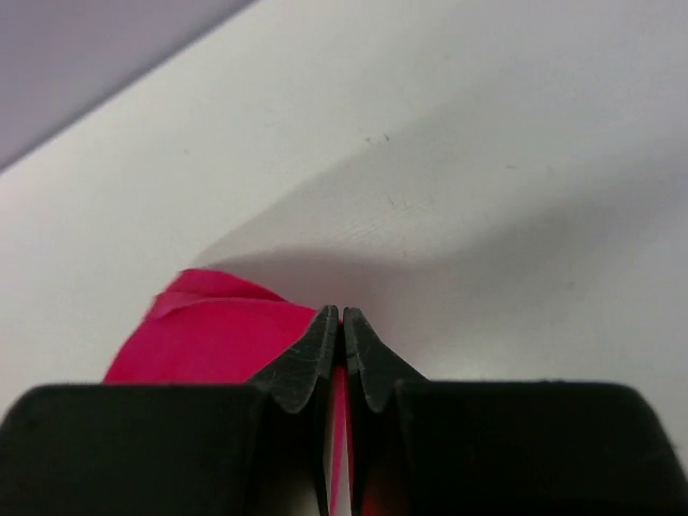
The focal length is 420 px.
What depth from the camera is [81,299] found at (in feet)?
1.43

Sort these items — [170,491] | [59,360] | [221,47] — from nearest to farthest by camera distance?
[170,491] → [221,47] → [59,360]

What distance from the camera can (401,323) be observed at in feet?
1.16

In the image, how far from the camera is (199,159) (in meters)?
0.40

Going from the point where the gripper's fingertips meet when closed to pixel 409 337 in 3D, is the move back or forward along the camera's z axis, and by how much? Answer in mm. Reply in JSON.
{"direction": "forward", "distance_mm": 202}

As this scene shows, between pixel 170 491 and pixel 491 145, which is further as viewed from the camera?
pixel 491 145

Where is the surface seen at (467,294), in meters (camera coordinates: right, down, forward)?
(0.100, 0.030, 0.339)

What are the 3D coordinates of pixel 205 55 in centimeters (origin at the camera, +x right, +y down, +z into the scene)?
(-12.6, -18.6, 38.8)

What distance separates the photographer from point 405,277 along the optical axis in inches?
13.79

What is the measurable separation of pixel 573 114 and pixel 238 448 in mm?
355

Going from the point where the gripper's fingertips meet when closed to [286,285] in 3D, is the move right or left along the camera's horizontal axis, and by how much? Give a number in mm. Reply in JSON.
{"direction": "left", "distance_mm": 46}

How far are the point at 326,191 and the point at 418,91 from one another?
0.365 ft

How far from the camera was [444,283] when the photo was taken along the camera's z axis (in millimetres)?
343

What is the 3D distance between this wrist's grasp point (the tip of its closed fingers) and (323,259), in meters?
0.22

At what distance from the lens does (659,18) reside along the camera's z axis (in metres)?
0.30

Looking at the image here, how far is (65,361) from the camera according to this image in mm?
445

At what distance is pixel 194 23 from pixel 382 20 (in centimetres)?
17.6

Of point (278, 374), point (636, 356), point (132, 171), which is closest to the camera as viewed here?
point (278, 374)

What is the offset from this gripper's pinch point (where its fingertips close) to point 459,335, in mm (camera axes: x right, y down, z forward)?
(98, 45, 192)

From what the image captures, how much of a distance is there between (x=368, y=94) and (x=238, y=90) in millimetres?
121

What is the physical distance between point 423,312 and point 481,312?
0.150ft

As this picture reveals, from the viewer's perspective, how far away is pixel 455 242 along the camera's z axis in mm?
340

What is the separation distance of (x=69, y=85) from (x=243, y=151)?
186 millimetres

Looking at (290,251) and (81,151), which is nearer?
(290,251)

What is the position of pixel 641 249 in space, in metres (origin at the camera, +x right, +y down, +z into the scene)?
(0.220, -0.005, 0.307)

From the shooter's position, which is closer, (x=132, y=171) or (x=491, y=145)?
(x=491, y=145)

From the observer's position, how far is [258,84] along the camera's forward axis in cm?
37.7
